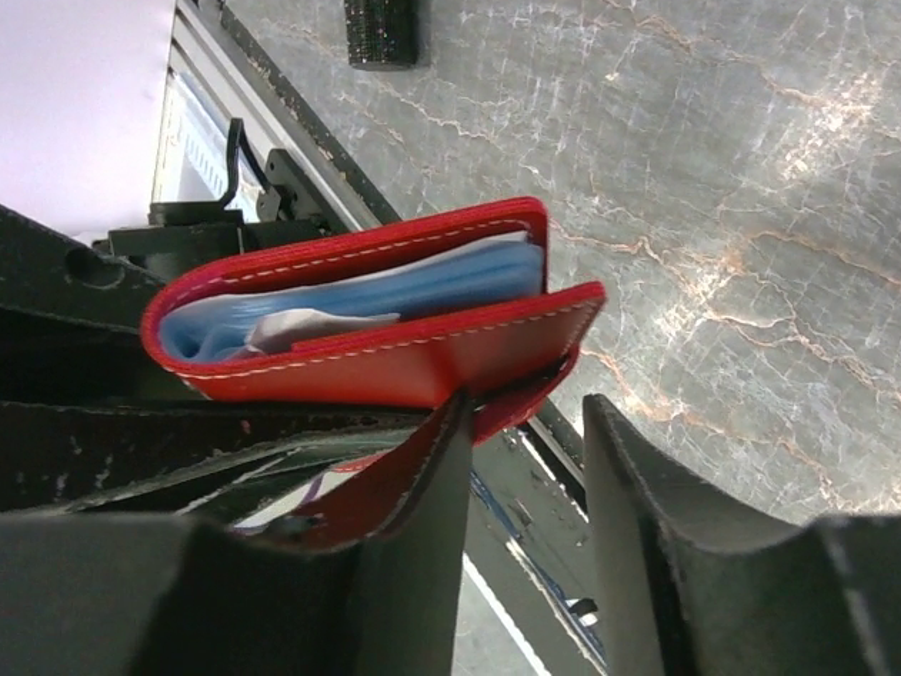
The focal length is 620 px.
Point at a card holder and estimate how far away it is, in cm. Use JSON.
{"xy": [497, 350], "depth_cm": 12.4}
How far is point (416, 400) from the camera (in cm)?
14.2
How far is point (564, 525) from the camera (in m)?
0.373
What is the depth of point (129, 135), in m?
0.626
